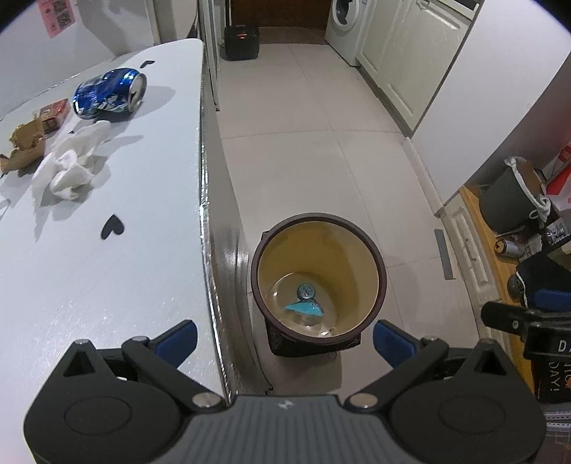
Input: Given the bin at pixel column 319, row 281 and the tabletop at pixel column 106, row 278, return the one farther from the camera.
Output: The bin, it's more distant.
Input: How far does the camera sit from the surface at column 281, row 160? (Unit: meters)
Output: Somewhere near 1.189 m.
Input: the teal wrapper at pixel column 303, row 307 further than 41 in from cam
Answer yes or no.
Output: no
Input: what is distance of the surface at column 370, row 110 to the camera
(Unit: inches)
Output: It's about 55.4 in away.
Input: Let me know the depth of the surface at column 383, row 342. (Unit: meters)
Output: Approximately 0.123 m.
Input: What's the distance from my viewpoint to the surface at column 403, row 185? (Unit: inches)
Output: 47.4 in, roughly.
